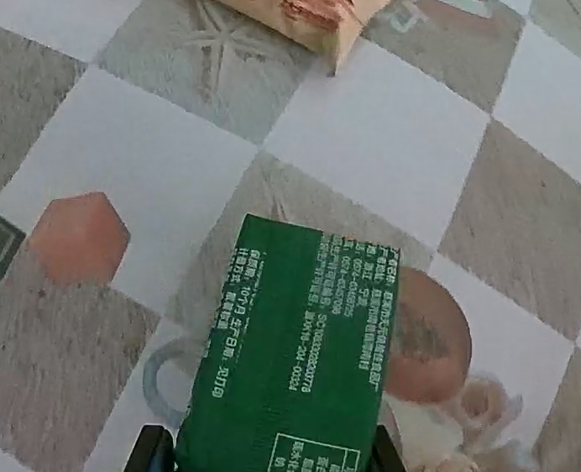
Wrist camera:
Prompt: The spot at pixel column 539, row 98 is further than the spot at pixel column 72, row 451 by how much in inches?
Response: 2.3 inches

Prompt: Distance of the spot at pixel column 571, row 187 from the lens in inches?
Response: 7.4 inches

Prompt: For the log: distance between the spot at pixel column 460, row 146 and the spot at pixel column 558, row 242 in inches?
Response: 2.1 inches

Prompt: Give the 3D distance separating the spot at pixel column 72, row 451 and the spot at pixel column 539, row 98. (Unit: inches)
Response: 8.7 inches

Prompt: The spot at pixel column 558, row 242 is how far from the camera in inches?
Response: 7.1 inches

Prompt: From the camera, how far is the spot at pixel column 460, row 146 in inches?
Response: 7.2 inches

